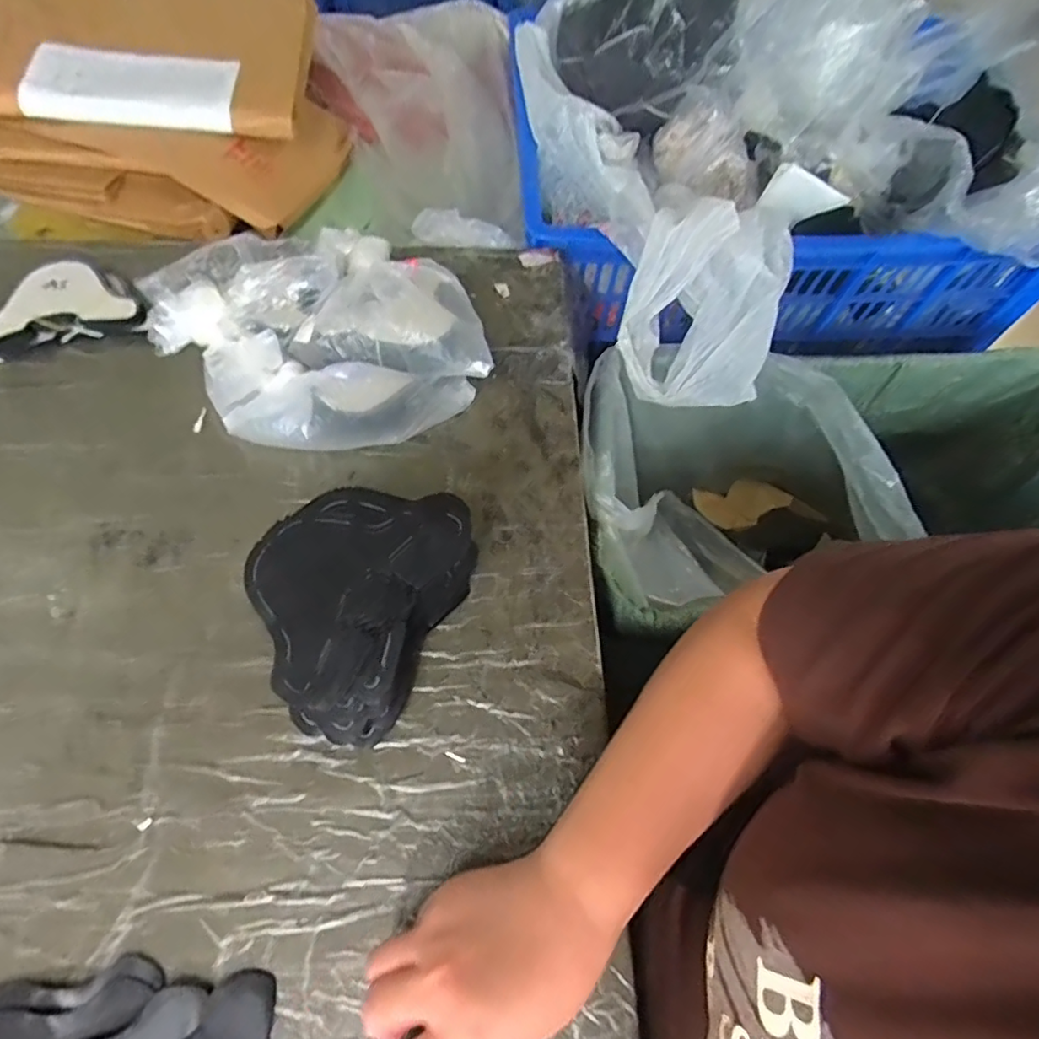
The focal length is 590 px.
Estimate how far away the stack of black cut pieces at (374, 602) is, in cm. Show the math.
Edge pixels: (360, 487), (360, 746)
Real size ≈ 18.0 cm
Size in pixels = 746 − 487 = 259 px
Depth = focal length × real size ÷ size in pixels = 590 × 18.0 ÷ 259 = 41.0 cm
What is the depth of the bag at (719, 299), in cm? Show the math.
Edge pixels: (733, 204), (675, 408)
Real size ≈ 21.1 cm
Size in pixels = √((733 − 675)² + (408 − 204)²) = 212 px
Depth = focal length × real size ÷ size in pixels = 590 × 21.1 ÷ 212 = 58.7 cm
